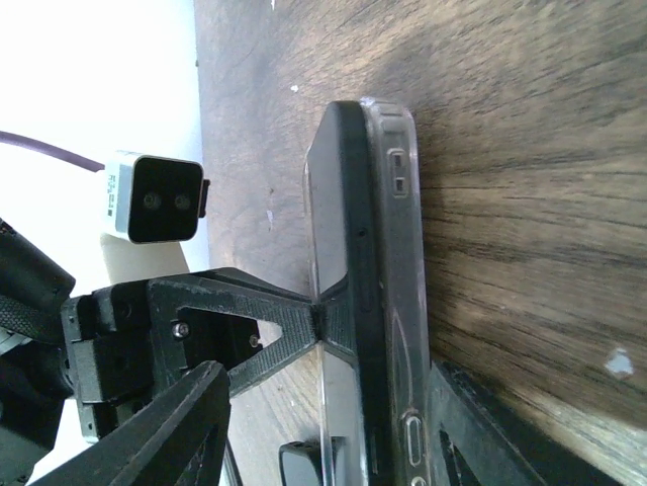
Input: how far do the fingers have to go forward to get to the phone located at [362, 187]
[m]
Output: 0.017 metres.
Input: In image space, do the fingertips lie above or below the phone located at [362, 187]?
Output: Below.
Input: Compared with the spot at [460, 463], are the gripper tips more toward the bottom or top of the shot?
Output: Top.
